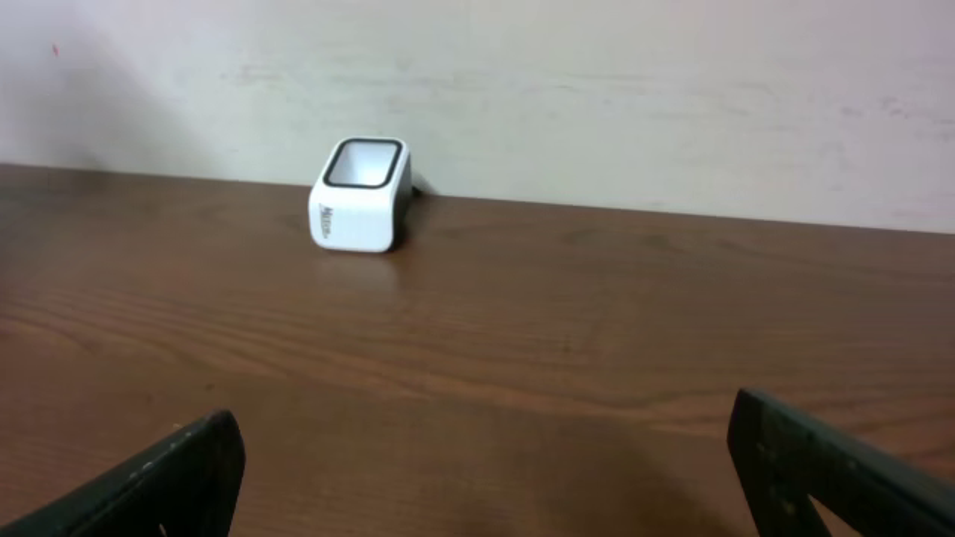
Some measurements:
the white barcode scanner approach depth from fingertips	38.0 cm
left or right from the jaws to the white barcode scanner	Left
